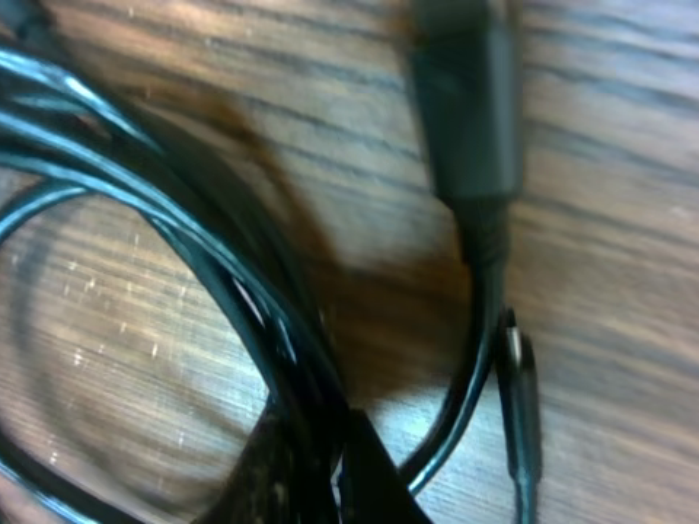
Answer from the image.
Compute the norm of the vector from the slim plug at 520,393 to the spot at pixel 107,230. Answer in a sentence.
Answer: The distance separating the slim plug at 520,393 and the spot at pixel 107,230 is roughly 9.4 cm.
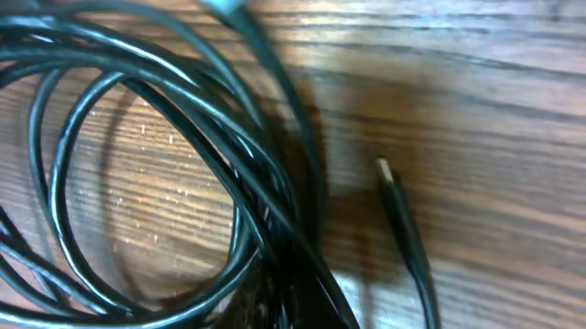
Compute the norm of the vector from the spot at pixel 30,182 to the spot at pixel 114,302. Answer in a sentence.
Answer: The distance separating the spot at pixel 30,182 and the spot at pixel 114,302 is roughly 7.1 cm.
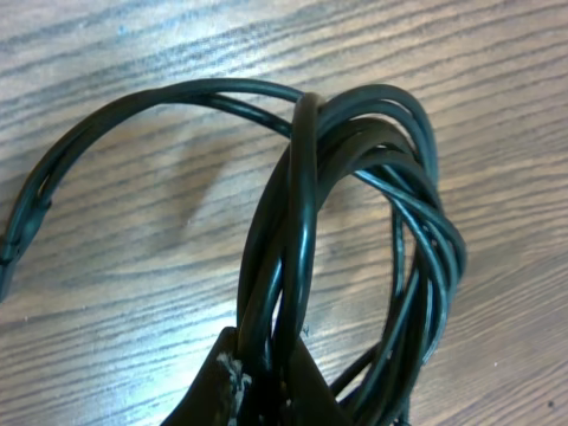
Compute the norm of the vector from the spot at pixel 346,81 to the small plug at 1,275. Answer in a sentence.
Answer: The distance separating the spot at pixel 346,81 and the small plug at 1,275 is roughly 18.2 cm.
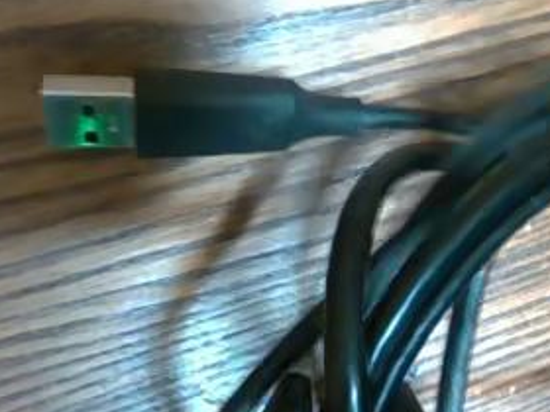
Compute the norm of the vector from the spot at pixel 527,338 to the USB plug at 93,112. Answer in a sentence.
Answer: The distance separating the spot at pixel 527,338 and the USB plug at 93,112 is roughly 10.7 cm.
